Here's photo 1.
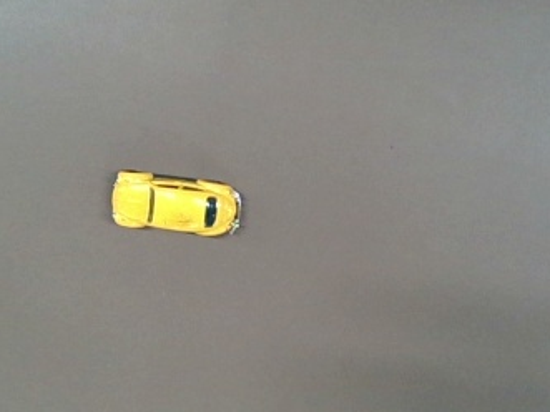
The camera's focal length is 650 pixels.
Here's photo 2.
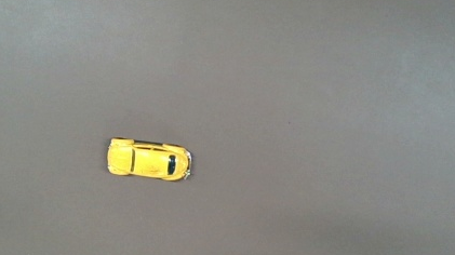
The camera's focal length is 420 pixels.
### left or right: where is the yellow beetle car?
left

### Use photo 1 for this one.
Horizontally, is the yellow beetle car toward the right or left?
left

